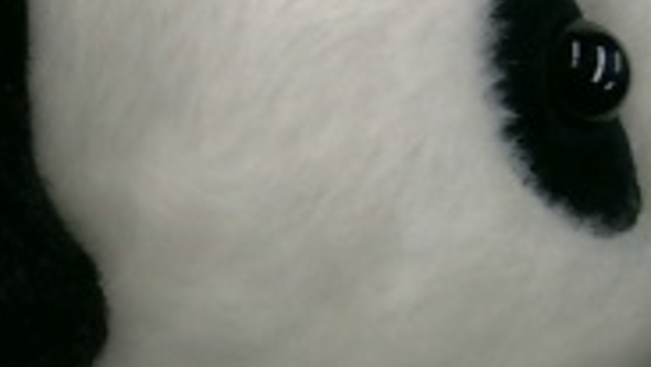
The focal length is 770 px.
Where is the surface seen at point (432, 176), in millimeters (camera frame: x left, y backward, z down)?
(-10, -74, -1)

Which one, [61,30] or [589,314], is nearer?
[61,30]

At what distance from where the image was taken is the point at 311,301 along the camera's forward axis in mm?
72

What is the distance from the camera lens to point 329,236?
0.071 metres

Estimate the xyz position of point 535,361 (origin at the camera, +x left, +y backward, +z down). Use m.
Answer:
(-0.020, -0.081, 0.017)

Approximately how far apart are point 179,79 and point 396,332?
3.1 cm

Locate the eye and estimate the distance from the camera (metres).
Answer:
(585, 72), 0.074 metres

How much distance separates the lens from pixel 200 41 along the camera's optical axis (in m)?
0.067

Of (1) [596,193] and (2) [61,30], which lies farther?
(1) [596,193]

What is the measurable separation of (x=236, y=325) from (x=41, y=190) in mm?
22

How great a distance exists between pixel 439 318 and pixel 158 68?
0.035 m

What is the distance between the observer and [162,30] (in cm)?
6.7

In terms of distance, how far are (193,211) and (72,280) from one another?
0.012 metres

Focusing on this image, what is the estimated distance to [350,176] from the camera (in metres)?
0.071

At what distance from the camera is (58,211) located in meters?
0.061

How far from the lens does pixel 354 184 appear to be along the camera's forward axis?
0.071m

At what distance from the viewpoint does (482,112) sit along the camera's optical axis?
76 mm
